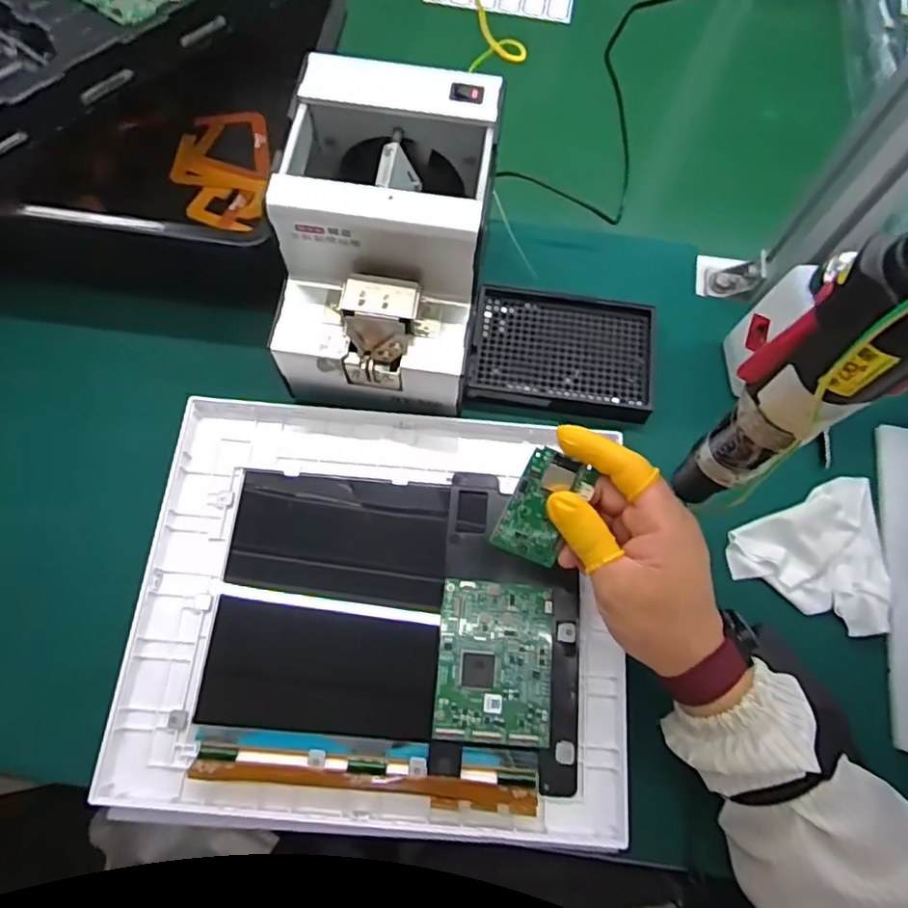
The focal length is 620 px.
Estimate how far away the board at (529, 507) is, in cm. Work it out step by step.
Edges: (568, 457), (518, 557)
True span ≈ 6.3 cm
Span in the image = √((568 - 518)² + (557 - 457)²) = 112 px
Depth = focal length × true span / span in the image = 620 × 6.3 / 112 = 34.9 cm
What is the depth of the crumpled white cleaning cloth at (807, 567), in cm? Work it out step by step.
Edges: (725, 555), (883, 555)
True span ≈ 11.1 cm
Span in the image = 883 - 725 = 158 px
Depth = focal length × true span / span in the image = 620 × 11.1 / 158 = 43.6 cm
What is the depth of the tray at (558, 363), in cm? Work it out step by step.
Edges: (468, 344), (651, 367)
True span ≈ 14.0 cm
Span in the image = √((651 - 468)² + (367 - 344)²) = 184 px
Depth = focal length × true span / span in the image = 620 × 14.0 / 184 = 47.2 cm
